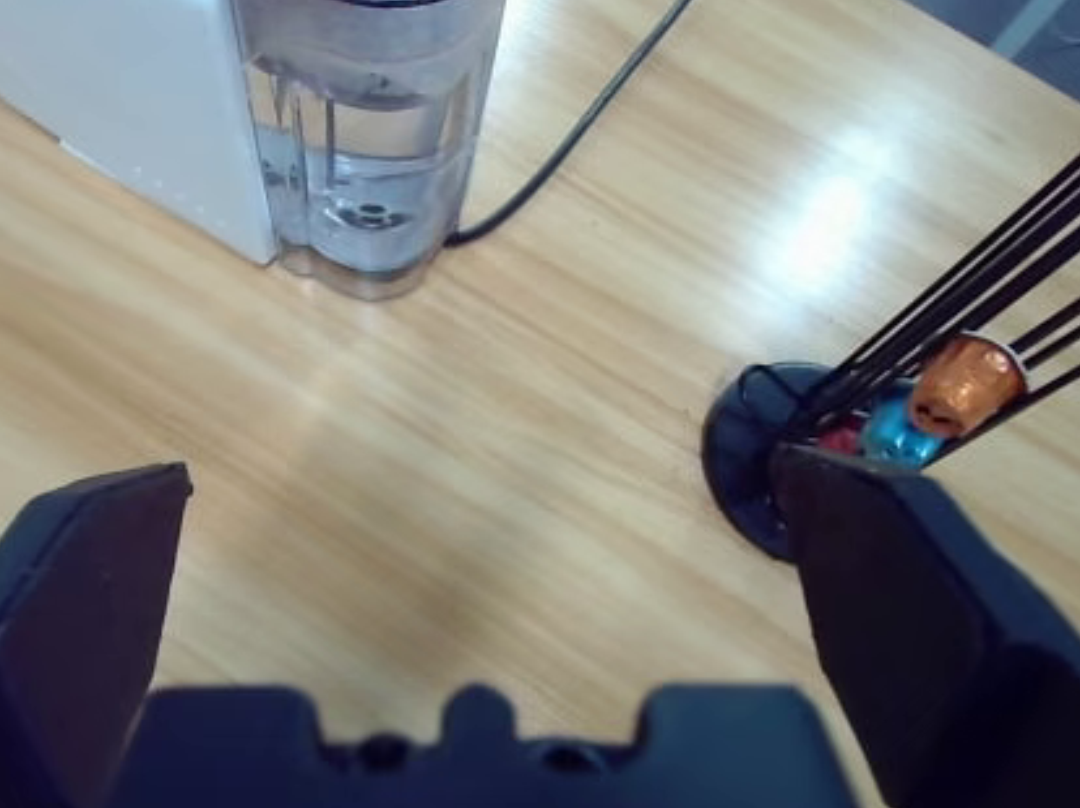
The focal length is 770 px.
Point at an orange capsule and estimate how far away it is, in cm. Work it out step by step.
Position in the image: (971, 376)
Edge pixels: (937, 356), (988, 419)
Apparent size = sqrt((988 - 937)^2 + (419 - 356)^2) = 81 px
Actual size: about 2.7 cm
Distance = focal length * actual size / apparent size = 770 * 2.7 / 81 = 25.7 cm
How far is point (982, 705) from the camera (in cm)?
7.6
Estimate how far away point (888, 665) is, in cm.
9.0
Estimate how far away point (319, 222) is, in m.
0.346
